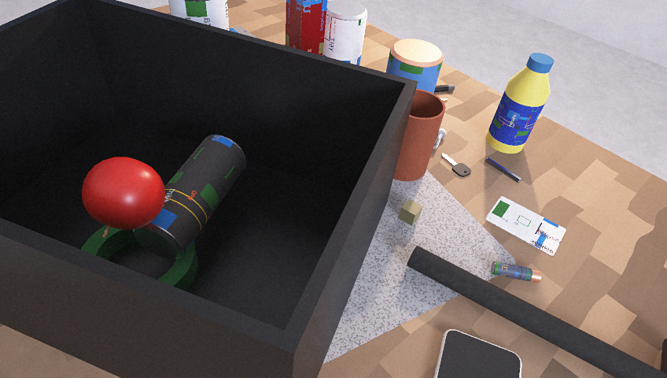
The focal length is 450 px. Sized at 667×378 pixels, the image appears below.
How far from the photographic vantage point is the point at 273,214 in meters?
0.522

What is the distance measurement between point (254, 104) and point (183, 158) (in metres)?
0.129

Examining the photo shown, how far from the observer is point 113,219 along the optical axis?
14.19 inches

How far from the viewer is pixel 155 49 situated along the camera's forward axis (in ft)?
1.699

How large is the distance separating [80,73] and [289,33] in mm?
270

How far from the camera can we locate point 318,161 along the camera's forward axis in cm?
54.2

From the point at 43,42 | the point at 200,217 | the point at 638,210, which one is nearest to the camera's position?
the point at 200,217

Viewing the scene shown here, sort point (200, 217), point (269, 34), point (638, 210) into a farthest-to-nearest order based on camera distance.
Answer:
point (269, 34) > point (638, 210) > point (200, 217)

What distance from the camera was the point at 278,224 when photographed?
51.1 centimetres

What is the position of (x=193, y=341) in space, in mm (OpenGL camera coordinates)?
(-84, -91, -269)

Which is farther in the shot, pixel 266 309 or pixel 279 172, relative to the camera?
pixel 279 172

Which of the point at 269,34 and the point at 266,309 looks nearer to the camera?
the point at 266,309

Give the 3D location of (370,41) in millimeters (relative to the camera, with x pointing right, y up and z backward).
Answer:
(70, 283, -863)

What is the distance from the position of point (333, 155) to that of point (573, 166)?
1.194ft

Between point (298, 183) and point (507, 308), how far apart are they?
0.275 meters

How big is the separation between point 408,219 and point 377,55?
16.03 inches

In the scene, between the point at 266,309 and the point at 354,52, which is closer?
the point at 266,309

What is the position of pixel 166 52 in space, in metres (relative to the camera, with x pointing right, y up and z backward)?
(-0.191, 0.156, -0.515)

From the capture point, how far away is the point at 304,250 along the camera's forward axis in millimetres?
489

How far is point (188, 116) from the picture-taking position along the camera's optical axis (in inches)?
22.48

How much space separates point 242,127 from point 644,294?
494mm

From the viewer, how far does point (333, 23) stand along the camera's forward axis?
655 millimetres

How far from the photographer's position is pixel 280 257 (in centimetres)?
47.9
